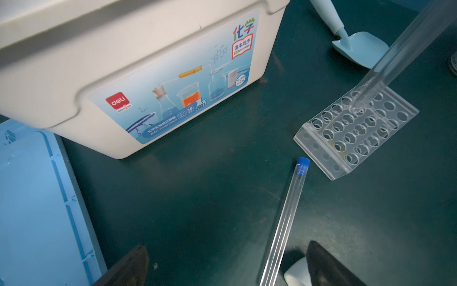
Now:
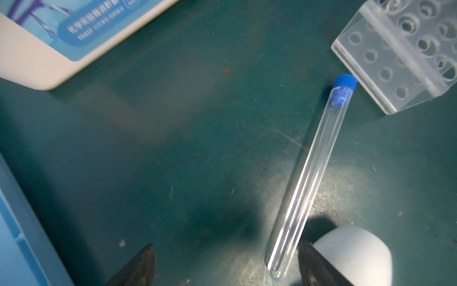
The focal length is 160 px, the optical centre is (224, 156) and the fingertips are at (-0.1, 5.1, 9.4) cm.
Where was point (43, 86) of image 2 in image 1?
[120, 157]
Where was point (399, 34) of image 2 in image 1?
[324, 140]
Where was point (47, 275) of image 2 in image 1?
out of view
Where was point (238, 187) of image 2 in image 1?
[238, 226]
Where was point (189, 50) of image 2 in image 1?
[209, 138]
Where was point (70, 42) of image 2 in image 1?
[145, 136]
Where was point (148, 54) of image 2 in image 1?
[184, 139]
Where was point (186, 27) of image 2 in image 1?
[208, 125]
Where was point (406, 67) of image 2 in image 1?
[331, 157]
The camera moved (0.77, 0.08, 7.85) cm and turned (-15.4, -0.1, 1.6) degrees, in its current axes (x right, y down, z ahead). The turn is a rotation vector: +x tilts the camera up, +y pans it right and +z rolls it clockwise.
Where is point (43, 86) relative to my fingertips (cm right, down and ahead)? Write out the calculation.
Same point in image 1: (120, 157)
Lens distortion: small
Without the rotation = (120, 157) rotated by (15.4, 0.1, -1.6) degrees = (116, 116)
Parallax in x = 116 − 43 = 73 px
Pixels from centre = 116 − 224 = -108 px
Depth = (focal length × move right − pixels from centre × move ahead) / parallax = (160 × 0.77 − (-108) × 7.85) / 73 = (123.2 − (-847.8)) / 73 = 971 / 73 = 13.3 cm
Right of the camera ≈ -15.0 cm
Down from the camera ≈ -5.5 cm
Offset = (right, down, depth) − fingertips = (-15.0, -5.5, 13.3) − (-0.1, 5.1, 9.4) = (-14.9, -10.6, 3.9) cm
Would the fingertips close on that exact spot? no
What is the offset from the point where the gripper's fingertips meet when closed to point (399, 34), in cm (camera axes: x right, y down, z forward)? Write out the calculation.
Same point in image 1: (324, 140)
Lens distortion: small
Without the rotation = (324, 140) rotated by (15.4, 0.1, -1.6) degrees = (330, 91)
Parallax in x = 330 − 399 = -69 px
Pixels from centre = 330 − 224 = 106 px
Depth = (focal length × move right − pixels from centre × move ahead) / parallax = (160 × 0.77 − 106 × 7.85) / (-69) = (123.2 − 832.1) / (-69) = -708.9 / (-69) = 10.3 cm
Right of the camera ≈ 11.2 cm
Down from the camera ≈ -7.3 cm
Offset = (right, down, depth) − fingertips = (11.2, -7.3, 10.3) − (-0.1, 5.1, 9.4) = (11.3, -12.4, 0.9) cm
Would the fingertips close on that exact spot? no
